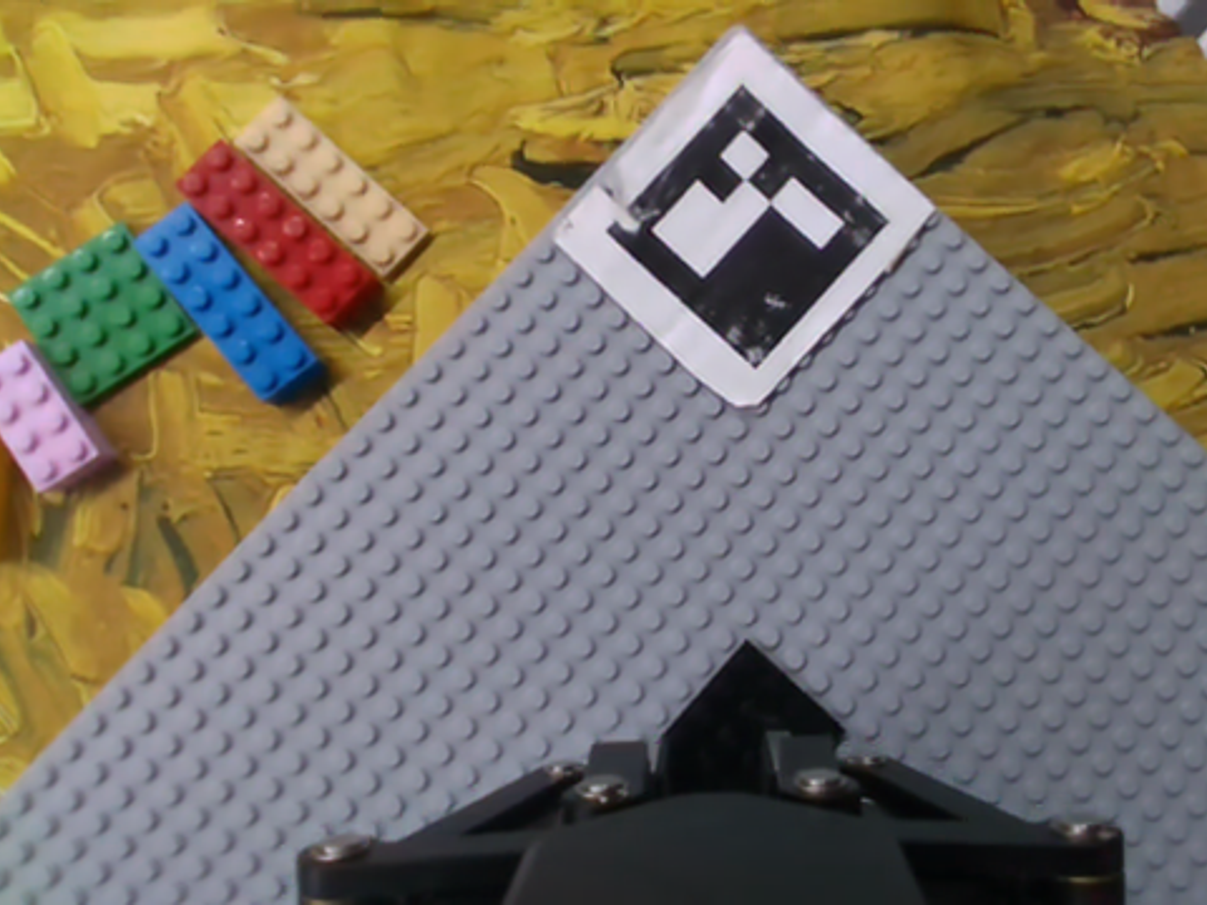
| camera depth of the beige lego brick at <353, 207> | 27.6 cm |
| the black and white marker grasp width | 6.7 cm |
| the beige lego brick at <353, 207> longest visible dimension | 4.9 cm |
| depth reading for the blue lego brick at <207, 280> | 26.7 cm |
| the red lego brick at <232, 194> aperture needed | 1.5 cm |
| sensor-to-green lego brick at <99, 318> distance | 27.2 cm |
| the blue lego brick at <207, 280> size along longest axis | 5.0 cm |
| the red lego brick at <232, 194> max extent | 5.1 cm |
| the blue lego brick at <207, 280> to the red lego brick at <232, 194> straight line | 2.1 cm |
